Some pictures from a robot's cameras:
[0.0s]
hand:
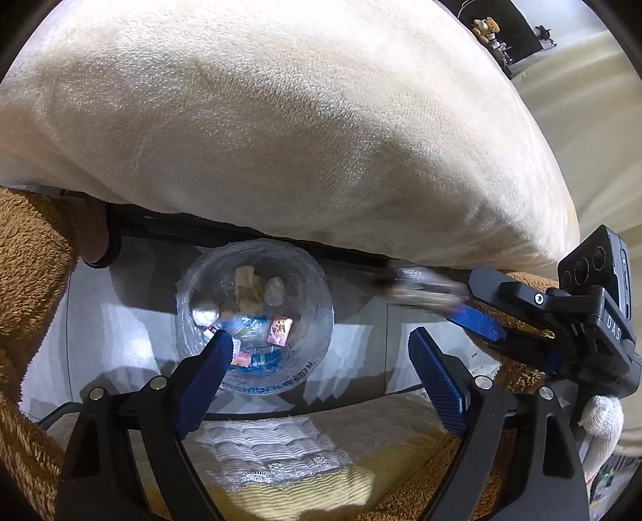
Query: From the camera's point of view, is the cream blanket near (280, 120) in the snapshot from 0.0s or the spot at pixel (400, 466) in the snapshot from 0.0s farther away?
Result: the spot at pixel (400, 466) in the snapshot from 0.0s
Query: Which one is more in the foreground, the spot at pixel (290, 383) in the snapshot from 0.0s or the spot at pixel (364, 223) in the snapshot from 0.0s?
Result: the spot at pixel (364, 223) in the snapshot from 0.0s
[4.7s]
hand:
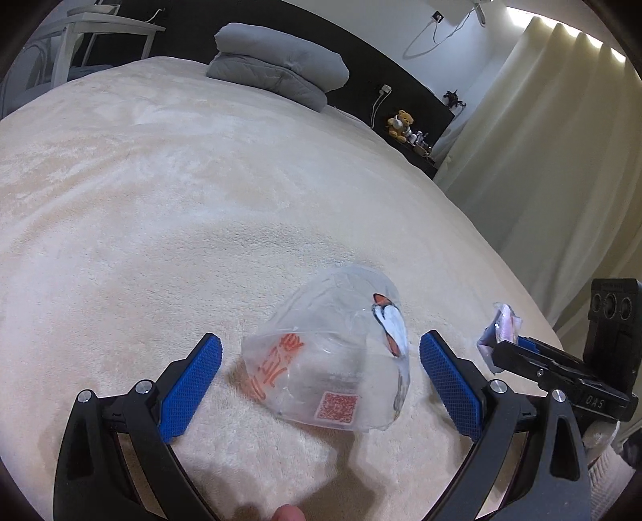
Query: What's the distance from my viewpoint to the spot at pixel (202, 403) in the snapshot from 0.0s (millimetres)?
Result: 76 mm
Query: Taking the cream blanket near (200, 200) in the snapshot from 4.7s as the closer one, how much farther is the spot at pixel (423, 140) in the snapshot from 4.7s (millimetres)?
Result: 1653 mm
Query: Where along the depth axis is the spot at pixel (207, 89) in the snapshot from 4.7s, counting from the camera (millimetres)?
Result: 527 mm
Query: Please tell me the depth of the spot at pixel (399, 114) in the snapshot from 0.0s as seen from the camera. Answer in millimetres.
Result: 99 mm
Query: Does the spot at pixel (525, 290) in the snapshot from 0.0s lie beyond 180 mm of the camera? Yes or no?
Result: no
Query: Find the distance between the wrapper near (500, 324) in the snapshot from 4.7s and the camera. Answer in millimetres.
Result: 142 mm
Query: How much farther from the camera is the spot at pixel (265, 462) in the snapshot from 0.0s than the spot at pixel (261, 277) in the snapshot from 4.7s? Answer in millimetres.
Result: 69 mm
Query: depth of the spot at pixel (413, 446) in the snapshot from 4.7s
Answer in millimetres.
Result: 126 mm
